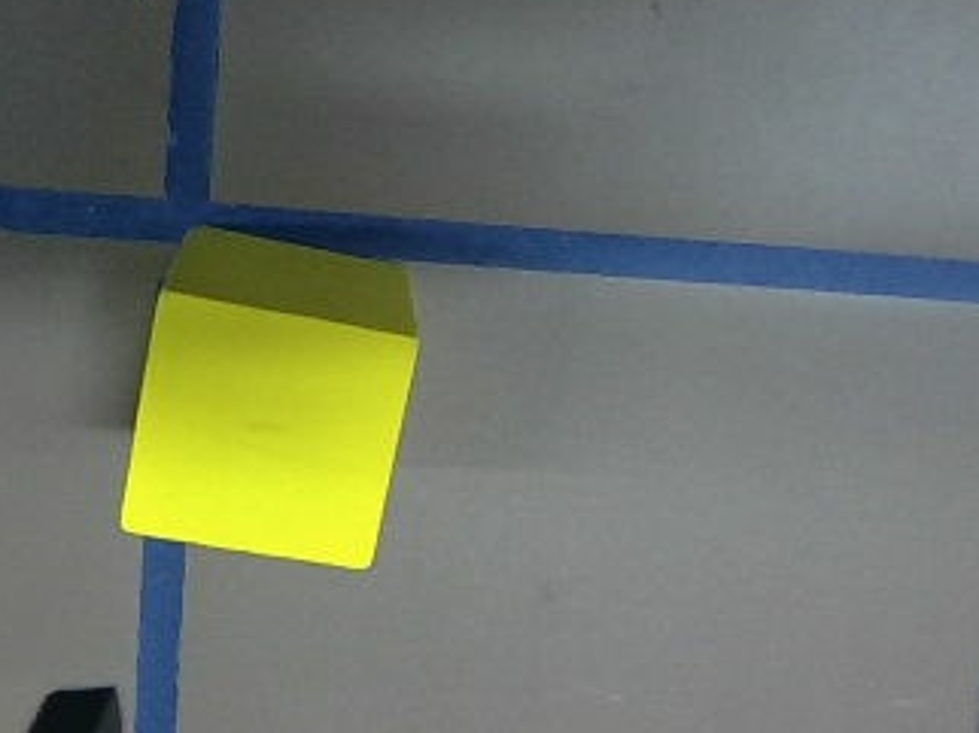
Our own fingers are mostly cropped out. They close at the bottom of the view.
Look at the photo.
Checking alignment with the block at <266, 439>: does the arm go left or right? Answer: left
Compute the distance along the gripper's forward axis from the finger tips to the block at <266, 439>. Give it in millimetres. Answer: 102 millimetres
